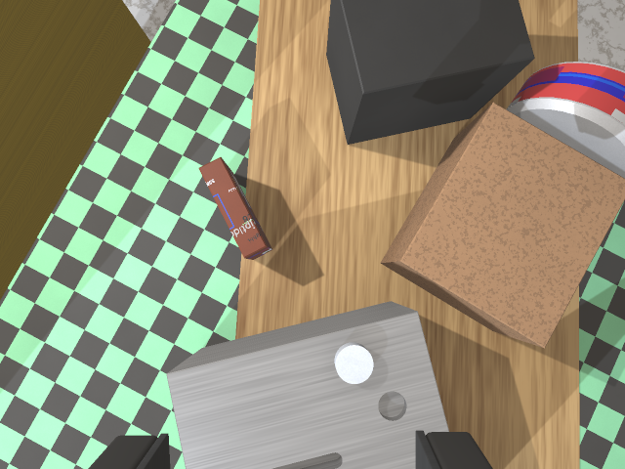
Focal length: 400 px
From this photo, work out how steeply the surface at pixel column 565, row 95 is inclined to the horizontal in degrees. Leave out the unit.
40
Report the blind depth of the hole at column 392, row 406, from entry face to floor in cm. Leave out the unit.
0.5
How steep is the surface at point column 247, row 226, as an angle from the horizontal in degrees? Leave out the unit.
0
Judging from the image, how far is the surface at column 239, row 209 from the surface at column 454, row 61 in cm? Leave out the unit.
14.7
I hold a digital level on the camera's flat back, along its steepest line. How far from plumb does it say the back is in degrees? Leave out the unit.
85
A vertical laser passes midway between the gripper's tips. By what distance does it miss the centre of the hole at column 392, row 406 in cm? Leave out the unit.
5.1
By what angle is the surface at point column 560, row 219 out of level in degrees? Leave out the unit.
0
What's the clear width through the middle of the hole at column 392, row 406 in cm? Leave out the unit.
1.5
